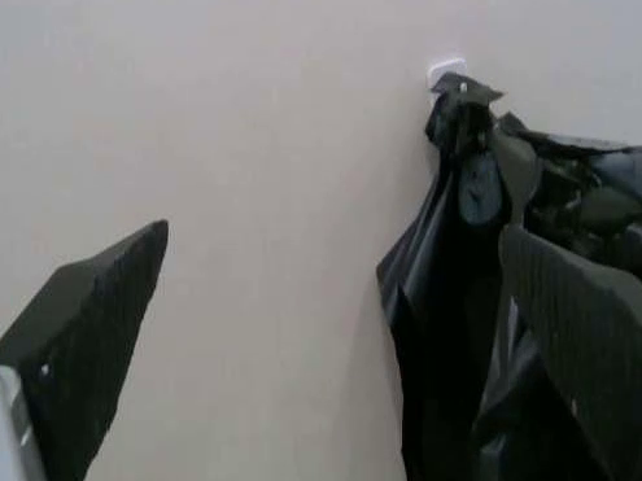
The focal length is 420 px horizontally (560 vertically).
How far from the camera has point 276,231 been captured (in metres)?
0.538

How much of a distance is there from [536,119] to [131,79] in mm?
516

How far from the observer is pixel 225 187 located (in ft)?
1.734

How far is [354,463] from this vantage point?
56.9cm

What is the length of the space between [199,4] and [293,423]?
0.419m

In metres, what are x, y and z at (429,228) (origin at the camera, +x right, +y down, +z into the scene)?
(0.127, -0.010, 0.502)

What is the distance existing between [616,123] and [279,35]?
44.5cm

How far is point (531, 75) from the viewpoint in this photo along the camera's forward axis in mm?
551

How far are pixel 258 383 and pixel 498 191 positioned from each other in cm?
35.1

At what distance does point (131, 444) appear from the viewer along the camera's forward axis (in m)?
0.541

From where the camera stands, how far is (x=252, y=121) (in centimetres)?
52.6

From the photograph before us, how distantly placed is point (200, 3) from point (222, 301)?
281 millimetres

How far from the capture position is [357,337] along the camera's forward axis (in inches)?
21.89

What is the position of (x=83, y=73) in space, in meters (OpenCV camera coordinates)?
(-0.296, -0.156, 0.505)

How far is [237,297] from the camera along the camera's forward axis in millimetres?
539

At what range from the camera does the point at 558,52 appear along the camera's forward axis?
0.552 meters

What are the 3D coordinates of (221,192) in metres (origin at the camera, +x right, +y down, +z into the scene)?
(-0.127, -0.046, 0.529)

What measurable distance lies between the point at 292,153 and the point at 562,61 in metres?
0.357
